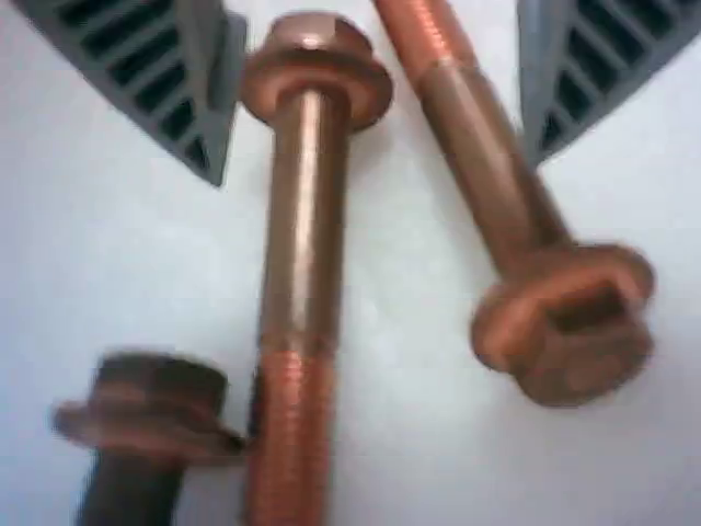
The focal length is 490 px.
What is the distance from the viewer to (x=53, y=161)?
0.430 ft

